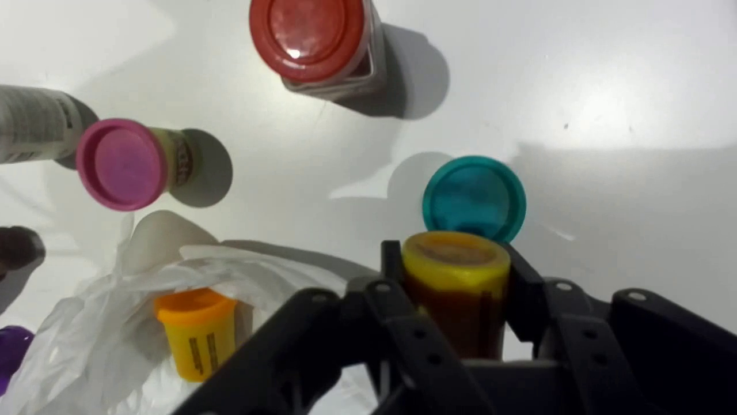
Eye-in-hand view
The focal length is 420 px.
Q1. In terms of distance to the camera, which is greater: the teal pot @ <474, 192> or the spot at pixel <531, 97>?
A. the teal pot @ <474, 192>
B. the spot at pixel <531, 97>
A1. B.

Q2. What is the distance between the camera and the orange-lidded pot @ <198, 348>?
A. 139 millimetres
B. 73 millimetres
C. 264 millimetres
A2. C.

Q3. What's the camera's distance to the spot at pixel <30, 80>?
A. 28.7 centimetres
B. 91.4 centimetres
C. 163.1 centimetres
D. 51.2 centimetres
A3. A.

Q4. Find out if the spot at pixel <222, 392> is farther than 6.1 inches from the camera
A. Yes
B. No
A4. B.

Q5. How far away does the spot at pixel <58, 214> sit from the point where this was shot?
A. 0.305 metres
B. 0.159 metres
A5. A.

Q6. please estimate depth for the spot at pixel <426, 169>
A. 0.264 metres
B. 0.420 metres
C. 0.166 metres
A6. A.

